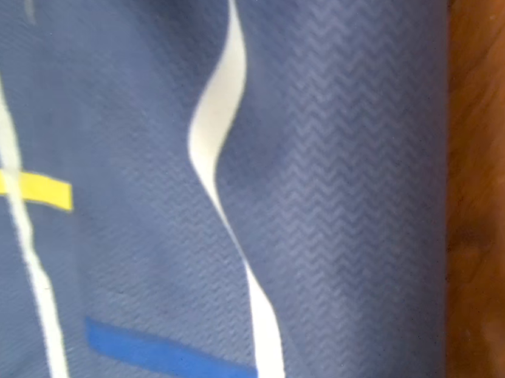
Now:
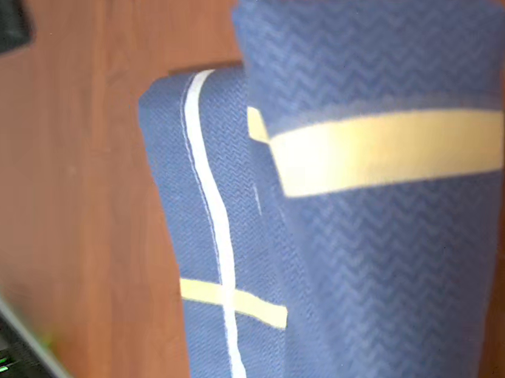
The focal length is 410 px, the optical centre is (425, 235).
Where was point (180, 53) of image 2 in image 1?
out of view
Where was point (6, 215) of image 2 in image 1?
out of view
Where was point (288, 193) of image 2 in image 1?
moved
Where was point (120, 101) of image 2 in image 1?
out of view
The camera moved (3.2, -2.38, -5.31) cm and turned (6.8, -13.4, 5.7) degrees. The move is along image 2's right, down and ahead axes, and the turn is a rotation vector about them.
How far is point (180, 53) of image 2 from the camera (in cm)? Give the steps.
Same point in image 1: out of view, so can't triangulate
Depth ≈ 16.9 cm
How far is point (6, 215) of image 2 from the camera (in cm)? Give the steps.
Same point in image 1: out of view, so can't triangulate
Depth ≈ 30.0 cm
